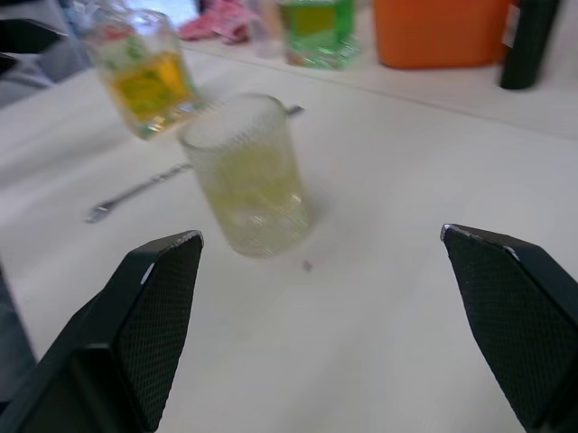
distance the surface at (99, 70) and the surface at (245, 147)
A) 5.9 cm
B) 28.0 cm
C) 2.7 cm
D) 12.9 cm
B) 28.0 cm
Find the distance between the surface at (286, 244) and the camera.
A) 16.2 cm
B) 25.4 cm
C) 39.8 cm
B) 25.4 cm
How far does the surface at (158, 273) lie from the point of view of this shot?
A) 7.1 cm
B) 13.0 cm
A) 7.1 cm
